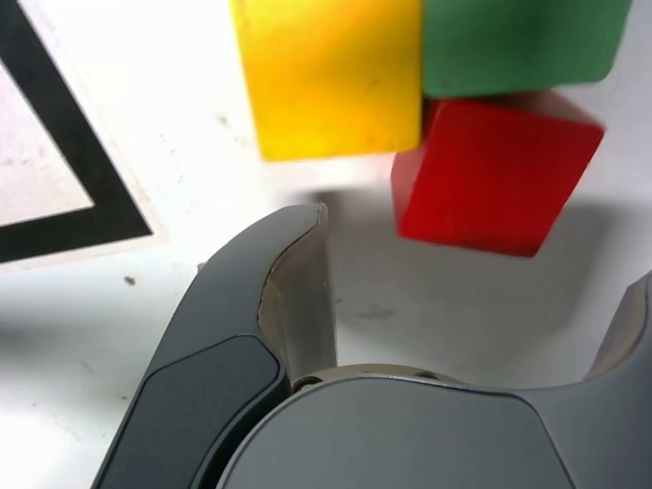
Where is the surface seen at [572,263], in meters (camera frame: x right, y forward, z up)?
(0.102, 0.162, -0.007)

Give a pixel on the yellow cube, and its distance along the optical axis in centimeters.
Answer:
(331, 71), 8.8 centimeters

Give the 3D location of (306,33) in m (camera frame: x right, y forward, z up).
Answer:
(-0.004, 0.084, 0.045)

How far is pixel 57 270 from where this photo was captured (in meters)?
0.185

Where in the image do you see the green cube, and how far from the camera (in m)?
(520, 42), 0.081 m

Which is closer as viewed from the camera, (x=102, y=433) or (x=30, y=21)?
(x=30, y=21)

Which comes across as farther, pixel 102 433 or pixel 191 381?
pixel 102 433

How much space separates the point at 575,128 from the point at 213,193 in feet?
0.393

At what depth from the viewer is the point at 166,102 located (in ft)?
0.445

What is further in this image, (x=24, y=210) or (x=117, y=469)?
(x=24, y=210)

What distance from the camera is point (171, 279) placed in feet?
0.601

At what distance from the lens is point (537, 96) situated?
0.097 m

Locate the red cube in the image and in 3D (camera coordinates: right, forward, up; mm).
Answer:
(494, 173), at (42, 97, 17)

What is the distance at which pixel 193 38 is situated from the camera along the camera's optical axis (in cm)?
12.3

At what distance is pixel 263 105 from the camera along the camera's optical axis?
9.3 cm

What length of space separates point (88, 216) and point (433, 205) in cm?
14.2

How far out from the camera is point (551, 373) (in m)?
0.201

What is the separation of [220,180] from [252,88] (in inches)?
2.57

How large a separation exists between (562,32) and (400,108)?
35mm

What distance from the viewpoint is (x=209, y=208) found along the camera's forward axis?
159mm
